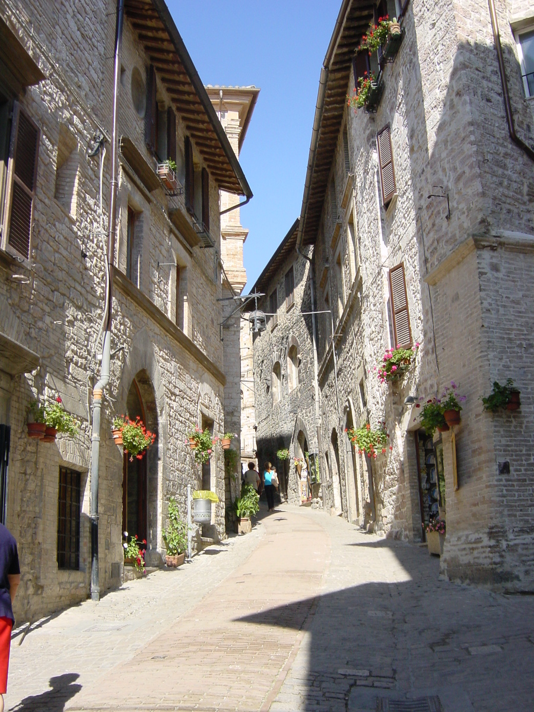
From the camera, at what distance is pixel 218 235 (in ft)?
56.8

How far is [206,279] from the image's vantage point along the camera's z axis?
15.8m

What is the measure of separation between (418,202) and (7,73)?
20.7ft

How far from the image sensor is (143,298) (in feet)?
36.8

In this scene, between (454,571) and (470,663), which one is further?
(454,571)

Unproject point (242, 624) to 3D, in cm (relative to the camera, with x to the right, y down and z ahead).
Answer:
(-22, 251, 662)

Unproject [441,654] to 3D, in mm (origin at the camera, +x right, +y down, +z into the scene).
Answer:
(1386, 2370, 5617)

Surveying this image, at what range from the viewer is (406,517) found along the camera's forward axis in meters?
11.7

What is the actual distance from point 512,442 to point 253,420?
2406cm

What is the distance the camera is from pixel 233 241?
2150cm

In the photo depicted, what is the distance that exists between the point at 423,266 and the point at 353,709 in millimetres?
7394

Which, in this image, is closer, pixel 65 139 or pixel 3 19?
pixel 3 19

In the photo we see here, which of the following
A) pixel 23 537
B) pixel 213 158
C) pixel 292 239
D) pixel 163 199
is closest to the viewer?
pixel 23 537

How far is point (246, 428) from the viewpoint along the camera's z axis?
3084cm

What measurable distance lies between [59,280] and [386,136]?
7144 millimetres

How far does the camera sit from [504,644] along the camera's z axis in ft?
18.6

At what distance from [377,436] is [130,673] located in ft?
26.5

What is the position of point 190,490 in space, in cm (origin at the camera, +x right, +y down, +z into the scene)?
(-138, 243, 1280)

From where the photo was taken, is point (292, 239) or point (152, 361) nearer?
point (152, 361)

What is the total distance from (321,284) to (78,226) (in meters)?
13.3

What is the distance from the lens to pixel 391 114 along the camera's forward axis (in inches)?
500

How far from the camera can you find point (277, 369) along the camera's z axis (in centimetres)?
2930

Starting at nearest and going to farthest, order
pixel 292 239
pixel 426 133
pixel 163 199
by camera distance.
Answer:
pixel 426 133 → pixel 163 199 → pixel 292 239
